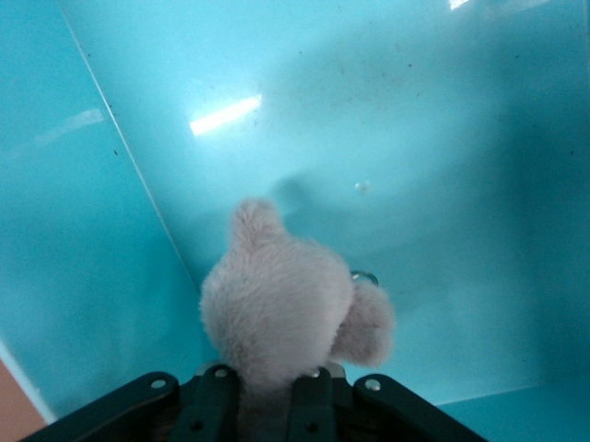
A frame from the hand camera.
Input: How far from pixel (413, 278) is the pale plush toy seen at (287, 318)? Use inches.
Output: 3.7 in
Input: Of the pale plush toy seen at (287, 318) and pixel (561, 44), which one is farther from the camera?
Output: pixel (561, 44)
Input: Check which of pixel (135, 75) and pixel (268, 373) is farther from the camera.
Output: pixel (135, 75)
